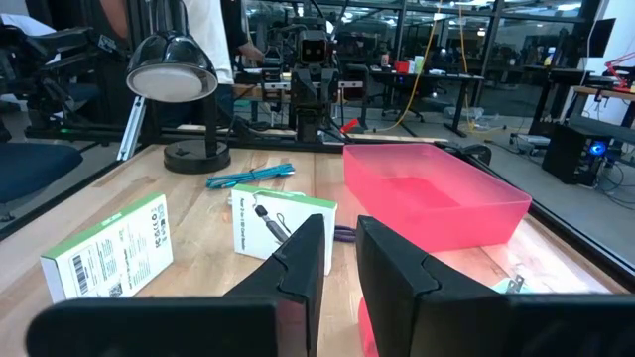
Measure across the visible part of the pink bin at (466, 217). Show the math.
Physical size ≈ 27.7 cm
Edges: (344, 154), (508, 239)
Size in pixels = √((508 - 344)² + (239 - 154)²) = 185 px
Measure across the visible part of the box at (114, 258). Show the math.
Physical size ≈ 11.5 cm
Edges: (50, 293), (169, 229)
Size in pixels = √((169 - 50)² + (293 - 229)²) = 135 px
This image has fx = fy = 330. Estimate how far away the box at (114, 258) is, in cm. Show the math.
Depth = focal length · physical size / size in pixels = 330 · 11.5 / 135 = 28.1 cm
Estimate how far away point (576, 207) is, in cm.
248.3
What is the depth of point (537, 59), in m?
4.253
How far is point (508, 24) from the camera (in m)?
4.199
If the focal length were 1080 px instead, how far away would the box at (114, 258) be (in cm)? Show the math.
Depth = focal length · physical size / size in pixels = 1080 · 11.5 / 135 = 92.0 cm
